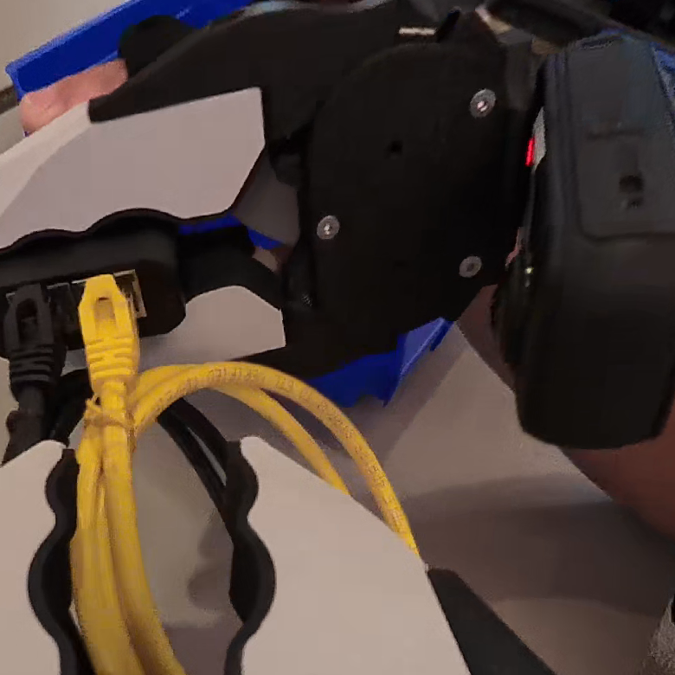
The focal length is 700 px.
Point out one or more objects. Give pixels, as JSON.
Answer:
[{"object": "coiled yellow ethernet cord", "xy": [138, 613]}, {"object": "blue bin", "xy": [119, 29]}]

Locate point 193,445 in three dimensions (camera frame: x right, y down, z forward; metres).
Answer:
(-0.047, 0.035, 0.224)

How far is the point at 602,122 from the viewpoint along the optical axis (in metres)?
0.165

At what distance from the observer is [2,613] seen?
73mm

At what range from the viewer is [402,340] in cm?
39.7

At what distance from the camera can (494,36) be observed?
18.8cm

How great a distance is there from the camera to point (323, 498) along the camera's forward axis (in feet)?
0.354

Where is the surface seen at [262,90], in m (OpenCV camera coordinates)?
(-0.020, -0.054, 0.178)

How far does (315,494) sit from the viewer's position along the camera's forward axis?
0.108m

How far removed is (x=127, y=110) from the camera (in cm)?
17.0

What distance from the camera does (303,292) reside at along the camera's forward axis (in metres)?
0.207
